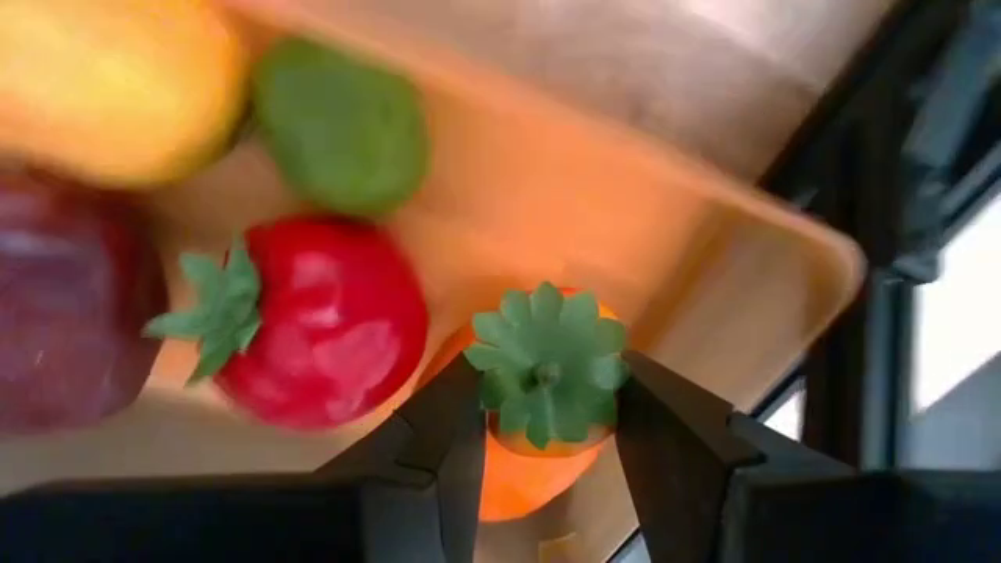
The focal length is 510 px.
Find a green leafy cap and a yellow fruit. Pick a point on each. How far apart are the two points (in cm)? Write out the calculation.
Green leafy cap: at (548, 346), depth ≈ 9.4 cm
Yellow fruit: at (122, 69), depth ≈ 10.5 cm
Difference across the image ≈ 10.5 cm
Depth difference = 10.5 - 9.4 = 1.1 cm
Distance = √(difference across the image² + depth difference²) = √(10.5² + 1.1²) = 10.6 cm
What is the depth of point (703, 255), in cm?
20.9
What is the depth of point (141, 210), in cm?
17.4
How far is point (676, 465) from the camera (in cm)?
7.3
